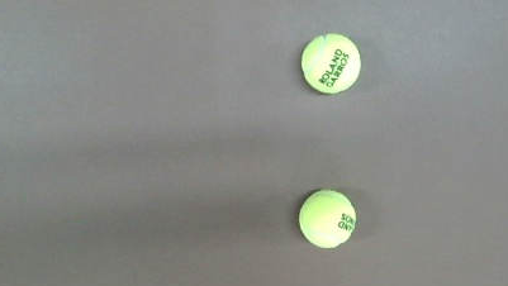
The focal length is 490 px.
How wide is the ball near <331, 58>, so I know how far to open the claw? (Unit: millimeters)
Roughly 66 mm.

